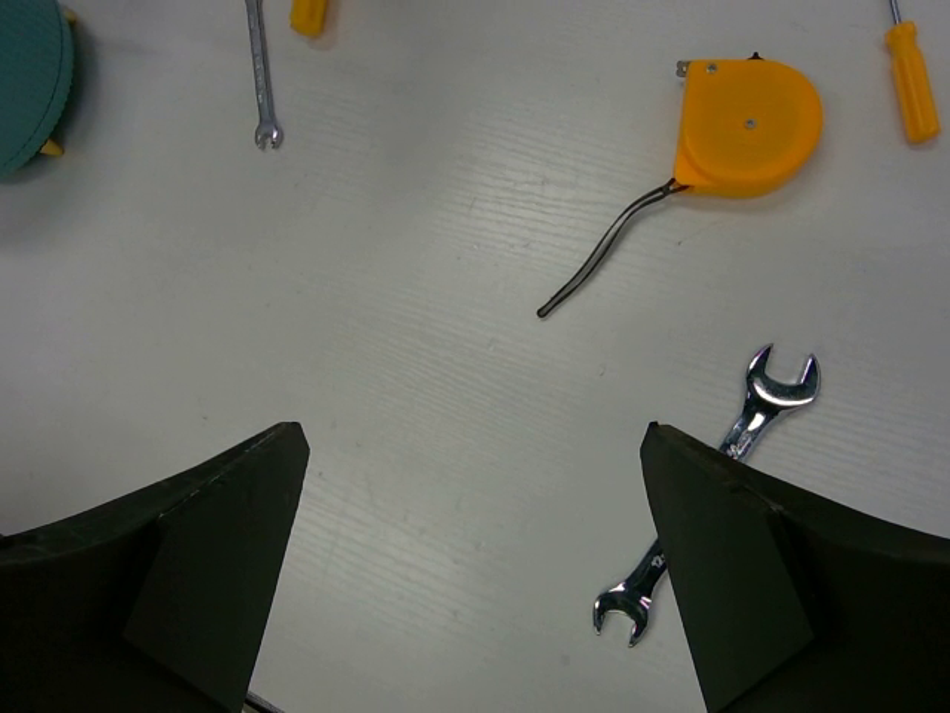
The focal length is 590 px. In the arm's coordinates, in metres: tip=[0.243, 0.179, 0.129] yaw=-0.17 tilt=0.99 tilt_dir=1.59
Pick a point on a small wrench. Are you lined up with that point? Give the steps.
Small wrench: pixel (263, 76)
Where the gripper would land if lowered straight down: (547, 427)
Offset right in the image ≈ -0.160 m
Offset up in the image ≈ 0.199 m
Image right, in the arm's axes = (cos(yaw), sin(yaw)) = (cos(-0.17), sin(-0.17)) = (0.986, -0.169)
Image up, in the arm's axes = (-sin(yaw), cos(yaw)) = (0.169, 0.986)
Move = offset right · image right + offset up · image up = -0.160 · (0.986, -0.169) + 0.199 · (0.169, 0.986) = (-0.124, 0.223) m
Target = tip + move = (0.243, 0.179) + (-0.124, 0.223) = (0.119, 0.402) m
Length of the move = √((-0.124)² + 0.223²) = 0.255 m
Lined up (within 0.02 m)? 0.255 ≥ 0.02, so no
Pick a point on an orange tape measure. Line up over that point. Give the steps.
Orange tape measure: pixel (750, 125)
Where the gripper would land if lowered straight down: (547, 427)
Offset right in the image ≈ 0.090 m
Offset up in the image ≈ 0.125 m
Image right, in the arm's axes = (cos(yaw), sin(yaw)) = (cos(-0.17), sin(-0.17)) = (0.986, -0.169)
Image up, in the arm's axes = (-sin(yaw), cos(yaw)) = (0.169, 0.986)
Move = offset right · image right + offset up · image up = 0.090 · (0.986, -0.169) + 0.125 · (0.169, 0.986) = (0.110, 0.108) m
Target = tip + move = (0.243, 0.179) + (0.110, 0.108) = (0.353, 0.287) m
Length of the move = √(0.110² + 0.108²) = 0.154 m
Lined up before moving (within 0.02 m)? 0.154 ≥ 0.02, so no
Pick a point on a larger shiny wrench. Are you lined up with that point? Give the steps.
Larger shiny wrench: pixel (742, 434)
Where the gripper would land if lowered straight down: (547, 427)
Offset right in the image ≈ 0.085 m
Offset up in the image ≈ -0.003 m
Image right, in the arm's axes = (cos(yaw), sin(yaw)) = (cos(-0.17), sin(-0.17)) = (0.986, -0.169)
Image up, in the arm's axes = (-sin(yaw), cos(yaw)) = (0.169, 0.986)
Move = offset right · image right + offset up · image up = 0.085 · (0.986, -0.169) + (-0.003) · (0.169, 0.986) = (0.083, -0.017) m
Target = tip + move = (0.243, 0.179) + (0.083, -0.017) = (0.326, 0.162) m
Length of the move = √(0.083² + (-0.017)²) = 0.085 m
Lined up (within 0.02 m)? 0.085 ≥ 0.02, so no
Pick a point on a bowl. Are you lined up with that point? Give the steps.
Bowl: pixel (30, 76)
Where the gripper would land if lowered straight down: (547, 427)
Offset right in the image ≈ -0.287 m
Offset up in the image ≈ 0.198 m
Image right, in the arm's axes = (cos(yaw), sin(yaw)) = (cos(-0.17), sin(-0.17)) = (0.986, -0.169)
Image up, in the arm's axes = (-sin(yaw), cos(yaw)) = (0.169, 0.986)
Move = offset right · image right + offset up · image up = -0.287 · (0.986, -0.169) + 0.198 · (0.169, 0.986) = (-0.250, 0.244) m
Target = tip + move = (0.243, 0.179) + (-0.250, 0.244) = (-0.007, 0.423) m
Length of the move = √((-0.250)² + 0.244²) = 0.349 m
Lined up (within 0.02 m)? 0.349 ≥ 0.02, so no
